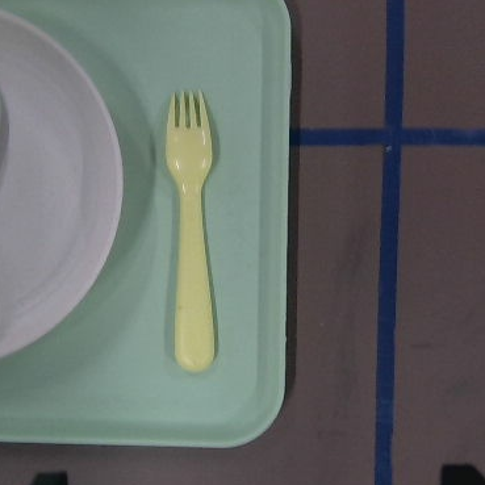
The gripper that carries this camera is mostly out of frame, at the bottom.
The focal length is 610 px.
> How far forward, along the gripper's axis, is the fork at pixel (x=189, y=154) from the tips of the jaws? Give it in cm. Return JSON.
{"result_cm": 18.9}
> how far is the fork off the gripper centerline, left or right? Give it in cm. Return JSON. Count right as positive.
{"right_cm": -2.2}
